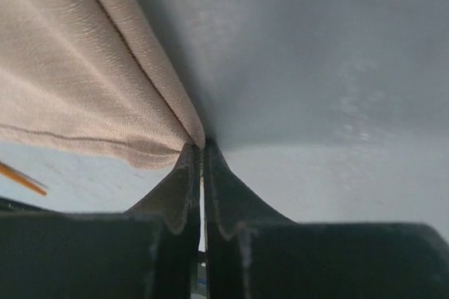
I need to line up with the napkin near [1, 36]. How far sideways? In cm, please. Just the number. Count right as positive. -7.9
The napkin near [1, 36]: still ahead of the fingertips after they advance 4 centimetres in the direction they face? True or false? False.
